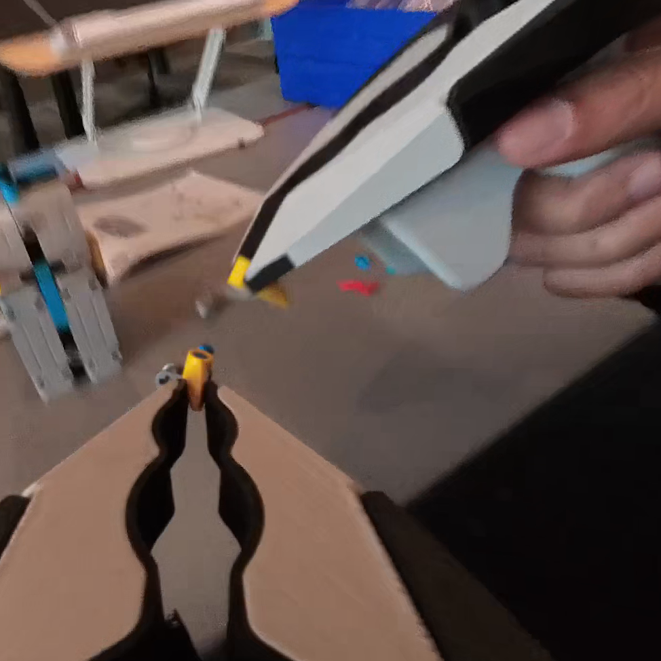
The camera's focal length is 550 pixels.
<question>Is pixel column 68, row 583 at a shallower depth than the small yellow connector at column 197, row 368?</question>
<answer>Yep.</answer>
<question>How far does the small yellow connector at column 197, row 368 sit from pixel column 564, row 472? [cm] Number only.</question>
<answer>17.3</answer>
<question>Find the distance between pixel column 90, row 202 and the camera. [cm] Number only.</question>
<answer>55.8</answer>
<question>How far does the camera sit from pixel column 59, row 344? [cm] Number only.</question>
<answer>29.8</answer>
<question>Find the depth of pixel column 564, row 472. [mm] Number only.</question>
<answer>247</answer>
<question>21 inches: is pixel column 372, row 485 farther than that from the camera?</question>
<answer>Nope.</answer>
